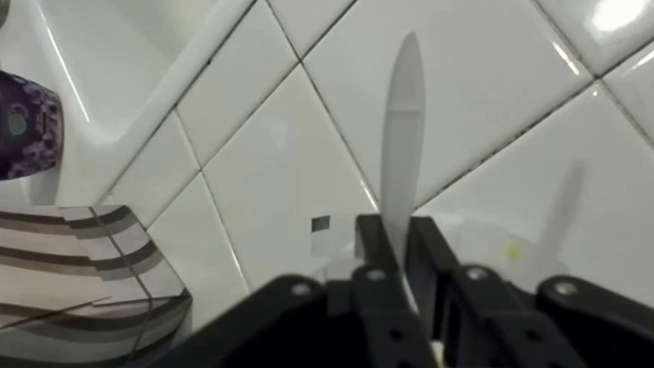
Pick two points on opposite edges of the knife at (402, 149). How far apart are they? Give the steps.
Real span ~ 1.3 cm
Edges: (381, 147), (422, 152)
Span in the image = sqrt((422 - 381)**2 + (152 - 147)**2) = 41 px
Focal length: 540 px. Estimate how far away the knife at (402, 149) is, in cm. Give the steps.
Distance = focal length * real span / span in the image = 540 * 1.3 / 41 = 17.1 cm
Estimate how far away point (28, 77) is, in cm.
58.0
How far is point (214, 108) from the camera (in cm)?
37.0
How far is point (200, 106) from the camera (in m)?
0.380
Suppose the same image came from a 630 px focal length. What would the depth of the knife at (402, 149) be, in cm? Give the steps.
Distance = focal length * real span / span in the image = 630 * 1.3 / 41 = 20.0 cm
